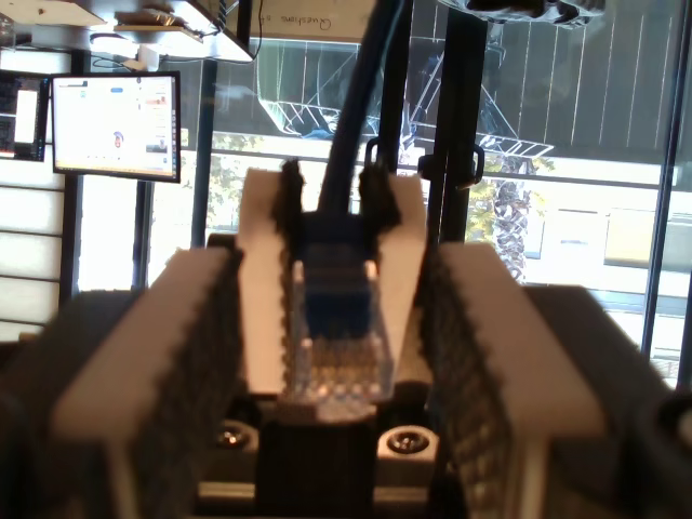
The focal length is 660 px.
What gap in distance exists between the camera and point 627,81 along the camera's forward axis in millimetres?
2932

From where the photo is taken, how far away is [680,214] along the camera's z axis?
3017mm

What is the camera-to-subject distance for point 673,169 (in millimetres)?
2981

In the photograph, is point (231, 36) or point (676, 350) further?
point (676, 350)

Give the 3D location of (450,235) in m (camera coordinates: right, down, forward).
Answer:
(0.411, -0.110, 2.528)

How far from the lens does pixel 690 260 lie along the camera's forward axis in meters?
3.04

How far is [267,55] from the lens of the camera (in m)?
2.71

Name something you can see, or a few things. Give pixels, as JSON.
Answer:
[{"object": "translucent plug", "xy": [334, 347]}]

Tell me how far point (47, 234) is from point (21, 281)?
21.4 cm

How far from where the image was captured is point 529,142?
3.00 metres

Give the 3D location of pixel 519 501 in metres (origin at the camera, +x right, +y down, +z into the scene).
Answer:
(0.018, 0.025, 0.069)

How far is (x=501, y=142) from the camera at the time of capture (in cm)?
301.4

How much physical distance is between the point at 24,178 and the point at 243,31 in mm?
1000

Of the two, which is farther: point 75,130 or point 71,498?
point 75,130

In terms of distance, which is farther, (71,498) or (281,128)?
(281,128)

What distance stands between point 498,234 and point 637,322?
0.77 metres

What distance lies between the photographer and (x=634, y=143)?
2.98m

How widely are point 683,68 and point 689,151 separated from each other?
0.36 meters
